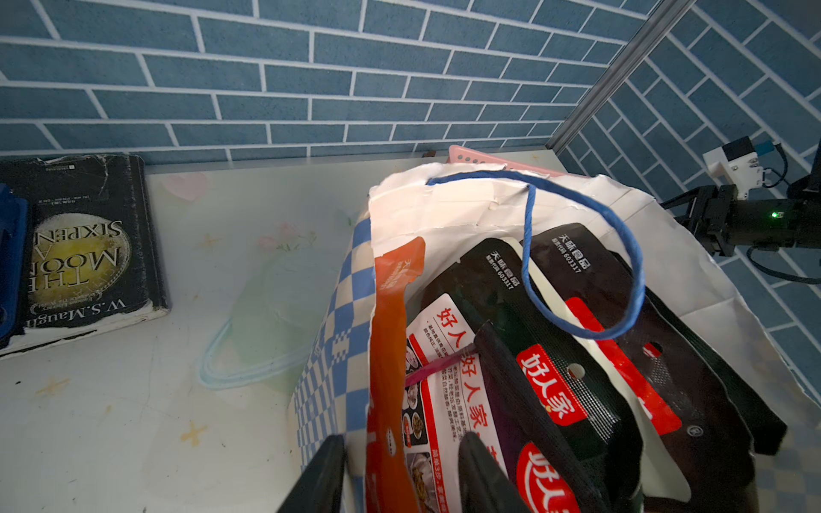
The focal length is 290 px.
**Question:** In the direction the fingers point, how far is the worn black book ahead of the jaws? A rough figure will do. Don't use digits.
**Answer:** Twenty centimetres

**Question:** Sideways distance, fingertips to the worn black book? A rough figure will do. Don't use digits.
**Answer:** Left by thirty-three centimetres

